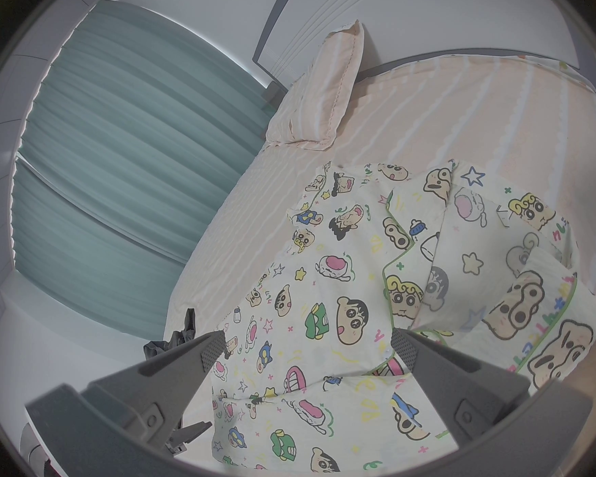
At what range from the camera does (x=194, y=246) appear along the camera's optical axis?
5.173ft

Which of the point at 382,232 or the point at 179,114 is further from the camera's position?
the point at 179,114

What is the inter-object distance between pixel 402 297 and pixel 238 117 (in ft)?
5.469

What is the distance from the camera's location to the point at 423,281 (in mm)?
142

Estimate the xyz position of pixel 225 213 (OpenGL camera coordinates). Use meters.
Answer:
(-0.426, 0.148, -0.990)

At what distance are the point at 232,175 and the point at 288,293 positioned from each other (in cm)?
145.1

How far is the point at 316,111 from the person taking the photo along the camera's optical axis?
1.414ft

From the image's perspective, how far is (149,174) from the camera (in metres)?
1.160

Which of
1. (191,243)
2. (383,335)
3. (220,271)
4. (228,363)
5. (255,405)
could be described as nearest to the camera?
(383,335)

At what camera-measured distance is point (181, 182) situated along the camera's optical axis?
51.17 inches

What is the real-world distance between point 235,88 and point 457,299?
1786mm

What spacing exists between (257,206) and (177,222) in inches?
49.88

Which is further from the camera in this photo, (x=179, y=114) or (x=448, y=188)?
(x=179, y=114)

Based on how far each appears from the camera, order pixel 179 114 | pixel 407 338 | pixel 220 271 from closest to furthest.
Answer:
pixel 407 338 → pixel 220 271 → pixel 179 114

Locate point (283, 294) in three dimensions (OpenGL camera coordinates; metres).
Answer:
(-0.025, -0.093, -0.288)

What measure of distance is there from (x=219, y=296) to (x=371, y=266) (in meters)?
0.466

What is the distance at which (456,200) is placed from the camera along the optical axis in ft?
0.499

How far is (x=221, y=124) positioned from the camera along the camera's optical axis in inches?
49.02

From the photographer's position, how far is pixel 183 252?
155.2 centimetres

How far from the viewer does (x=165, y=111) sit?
3.283ft

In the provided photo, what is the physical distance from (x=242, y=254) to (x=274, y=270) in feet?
0.671

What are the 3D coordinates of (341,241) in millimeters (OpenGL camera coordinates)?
(61, -4, -242)
